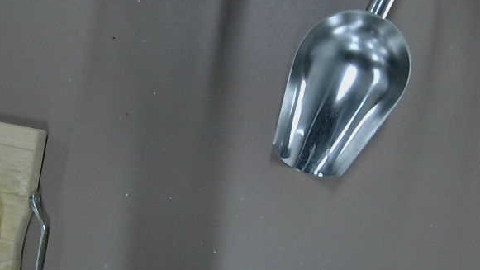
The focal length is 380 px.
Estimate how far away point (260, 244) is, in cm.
36.8
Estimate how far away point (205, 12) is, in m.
0.37
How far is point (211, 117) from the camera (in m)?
0.37
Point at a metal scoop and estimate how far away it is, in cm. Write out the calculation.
Location: (351, 66)
Endpoints: (302, 40), (403, 90)
Size in pixels = sqrt((403 - 302)^2 + (90 - 40)^2) = 113 px
Physical size ≈ 9.4 cm
Distance from the camera = focal length * physical size / size in pixels = 380 * 9.4 / 113 = 31.6 cm
